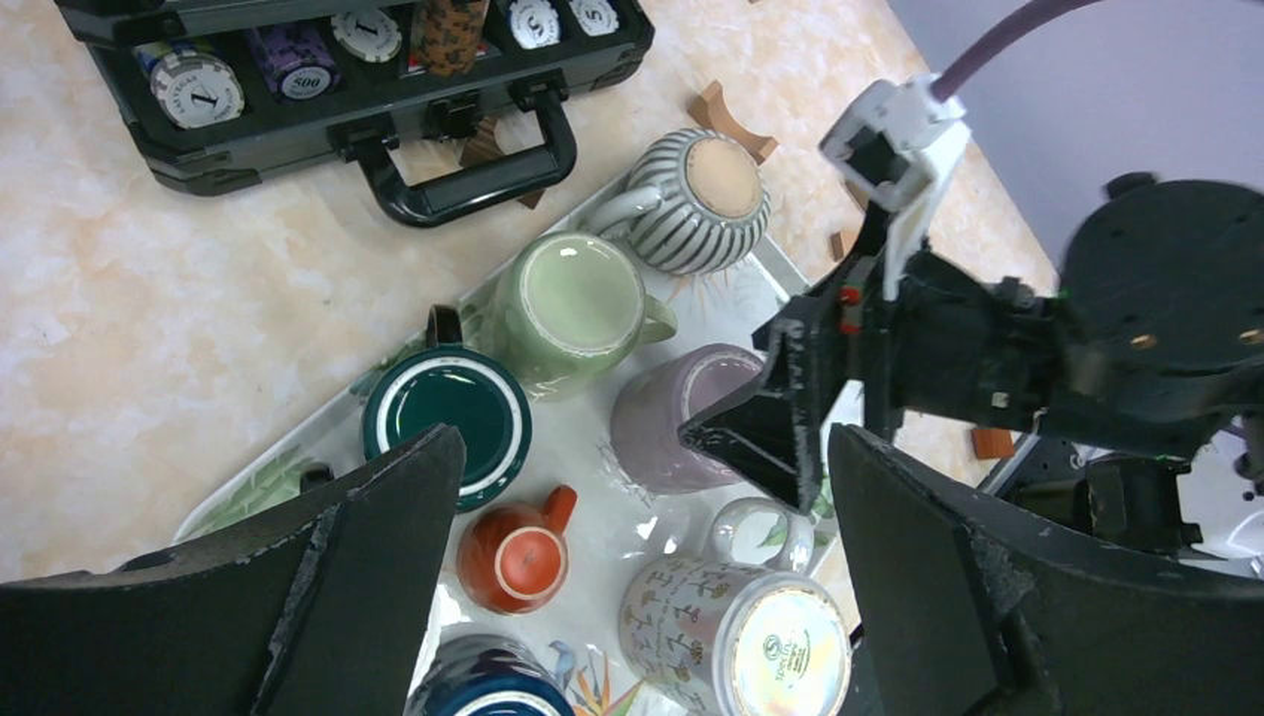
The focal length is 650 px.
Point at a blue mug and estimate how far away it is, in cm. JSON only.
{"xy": [485, 679], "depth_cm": 30.1}
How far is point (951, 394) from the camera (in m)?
0.263
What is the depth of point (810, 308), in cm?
24.0
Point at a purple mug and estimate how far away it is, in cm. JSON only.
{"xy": [677, 388], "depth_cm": 37.7}
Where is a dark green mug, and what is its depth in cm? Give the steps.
Pixel: (449, 387)
Edge pixels: (391, 368), (521, 466)
Apparent size = √((521 - 391)² + (466 - 368)²) = 163 px
Actual size ≈ 8.0 cm
Distance = focal length · actual size / apparent size = 650 · 8.0 / 163 = 31.9 cm
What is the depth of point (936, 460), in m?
0.560
